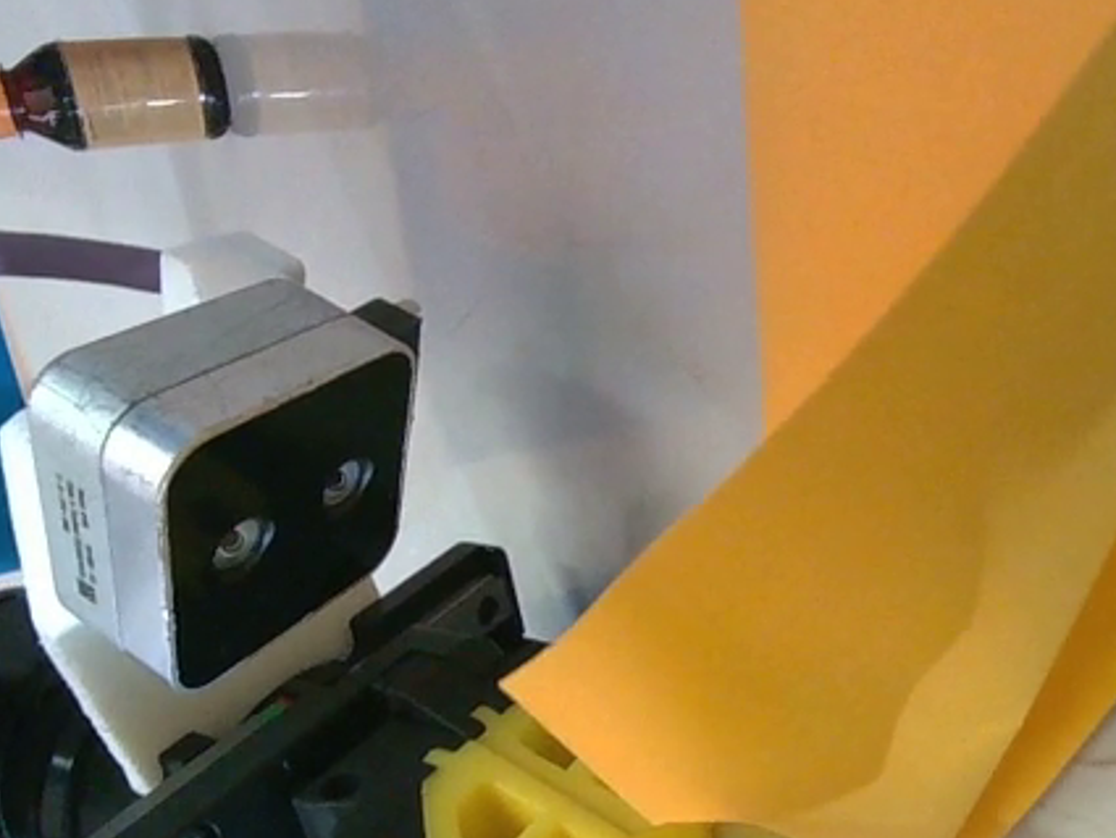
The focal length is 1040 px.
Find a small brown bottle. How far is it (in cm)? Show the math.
Position in the image: (87, 95)
Edges: (89, 43), (95, 148)
Size in pixels = sqrt((95 - 89)^2 + (148 - 43)^2) = 105 px
Actual size: about 4.2 cm
Depth = focal length * actual size / size in pixels = 1040 * 4.2 / 105 = 41.6 cm
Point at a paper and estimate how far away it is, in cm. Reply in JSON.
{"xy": [909, 476], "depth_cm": 9.8}
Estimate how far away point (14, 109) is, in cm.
42.3
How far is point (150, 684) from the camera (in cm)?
15.3
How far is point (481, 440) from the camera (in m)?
0.253
